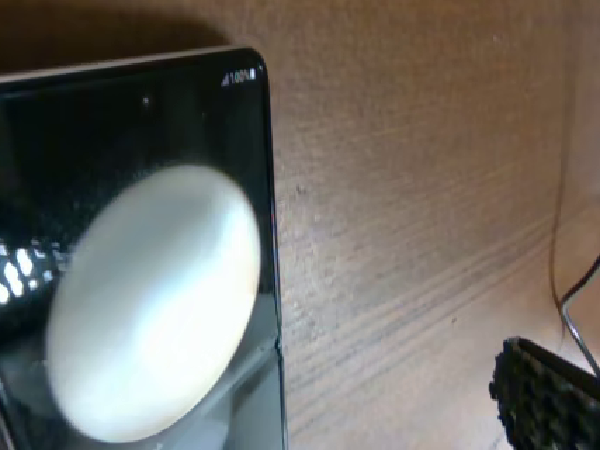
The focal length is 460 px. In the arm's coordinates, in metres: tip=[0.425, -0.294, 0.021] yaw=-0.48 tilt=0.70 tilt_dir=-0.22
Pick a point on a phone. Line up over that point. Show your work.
Phone: at (17, 148)
Going straight down, the gripper lands at: (237, 321)
Gap right in the picture ≈ -0.040 m
Gap up in the picture ≈ 0.047 m
Picture right, in the arm's axes = (cos(yaw), sin(yaw)) = (cos(-0.48), sin(-0.48)) = (0.887, -0.462)
Picture up, in the arm's axes = (-sin(yaw), cos(yaw)) = (0.462, 0.887)
Move = gap right × picture right + gap up × picture up = -0.040 × (0.887, -0.462) + 0.047 × (0.462, 0.887) = (-0.014, 0.060) m
Target = tip + move = (0.425, -0.294) + (-0.014, 0.060) = (0.411, -0.234) m
Length of the move = √((-0.014)² + 0.060²) = 0.062 m
Already lined up (within 0.02 m)? 0.062 ≥ 0.02, so no
